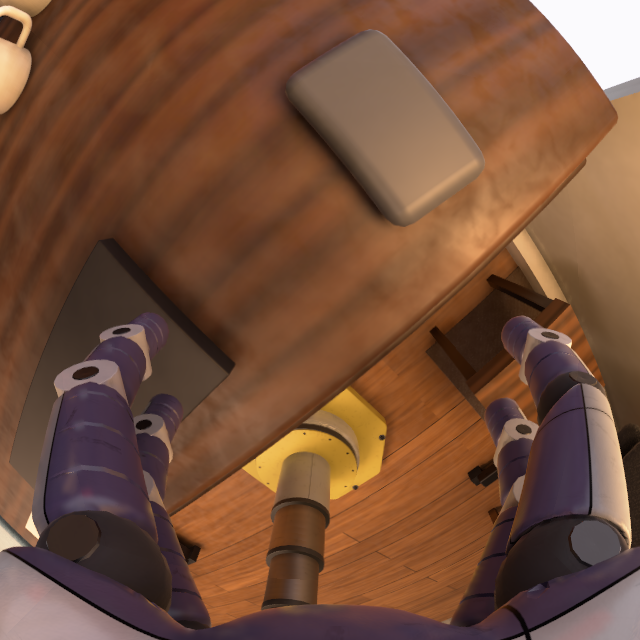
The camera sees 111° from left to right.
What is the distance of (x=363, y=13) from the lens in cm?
18.3

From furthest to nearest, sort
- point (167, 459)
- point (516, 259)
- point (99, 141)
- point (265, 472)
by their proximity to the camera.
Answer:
point (265, 472) → point (516, 259) → point (99, 141) → point (167, 459)

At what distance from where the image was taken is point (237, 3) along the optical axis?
18.1 centimetres

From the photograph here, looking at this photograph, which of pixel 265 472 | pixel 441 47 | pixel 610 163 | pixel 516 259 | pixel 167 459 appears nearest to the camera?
pixel 167 459

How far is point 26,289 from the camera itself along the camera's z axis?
26.5 cm

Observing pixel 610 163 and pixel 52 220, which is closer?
pixel 52 220

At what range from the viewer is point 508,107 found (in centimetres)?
20.0

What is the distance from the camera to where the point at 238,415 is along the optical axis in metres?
0.292

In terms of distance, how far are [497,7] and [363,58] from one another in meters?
0.163

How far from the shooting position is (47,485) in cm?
5.0

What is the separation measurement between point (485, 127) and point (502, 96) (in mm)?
37

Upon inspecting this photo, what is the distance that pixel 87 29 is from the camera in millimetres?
180

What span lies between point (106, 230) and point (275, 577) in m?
0.773

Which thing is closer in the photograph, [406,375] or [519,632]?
[519,632]

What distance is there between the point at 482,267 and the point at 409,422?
0.979 metres

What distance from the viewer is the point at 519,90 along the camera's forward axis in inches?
7.63

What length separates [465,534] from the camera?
1.379 metres

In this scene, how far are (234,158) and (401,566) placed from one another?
6.684 feet

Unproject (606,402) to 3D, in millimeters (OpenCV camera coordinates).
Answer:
(98, 28, 80)

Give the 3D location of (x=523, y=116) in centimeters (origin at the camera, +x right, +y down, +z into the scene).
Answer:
(16.9, -16.9, 20.1)

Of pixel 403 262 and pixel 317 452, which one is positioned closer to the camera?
pixel 403 262

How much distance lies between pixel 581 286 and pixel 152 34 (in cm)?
107.4

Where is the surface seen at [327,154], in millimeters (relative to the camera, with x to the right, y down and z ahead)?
(6, -122, 223)
